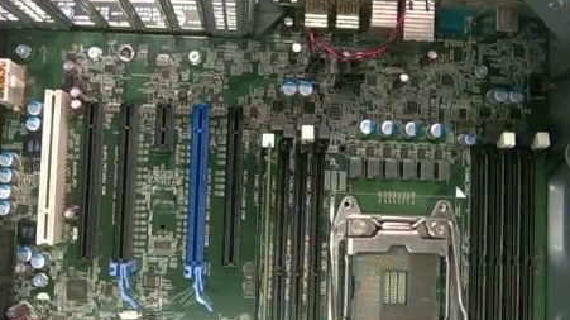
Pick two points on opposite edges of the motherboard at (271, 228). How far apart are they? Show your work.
Physical size ≈ 31.0 cm
Edge pixels: (17, 233), (544, 224)
Apparent size = √((544 - 17)² + (233 - 224)²) = 527 px
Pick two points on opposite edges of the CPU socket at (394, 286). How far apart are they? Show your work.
Physical size ≈ 7.7 cm
Edge pixels: (330, 285), (460, 288)
Apparent size = √((460 - 330)² + (288 - 285)²) = 130 px
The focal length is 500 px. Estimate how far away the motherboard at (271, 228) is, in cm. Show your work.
Depth = focal length × physical size / apparent size = 500 × 31.0 / 527 = 29.4 cm
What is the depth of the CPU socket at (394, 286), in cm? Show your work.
Depth = focal length × physical size / apparent size = 500 × 7.7 / 130 = 29.6 cm
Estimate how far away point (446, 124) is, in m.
0.30
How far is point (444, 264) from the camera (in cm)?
29.0
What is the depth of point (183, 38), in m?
0.30
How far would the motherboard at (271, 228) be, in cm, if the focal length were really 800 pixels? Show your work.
Depth = focal length × physical size / apparent size = 800 × 31.0 / 527 = 47.1 cm
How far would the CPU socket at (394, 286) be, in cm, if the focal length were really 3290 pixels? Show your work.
Depth = focal length × physical size / apparent size = 3290 × 7.7 / 130 = 194.9 cm
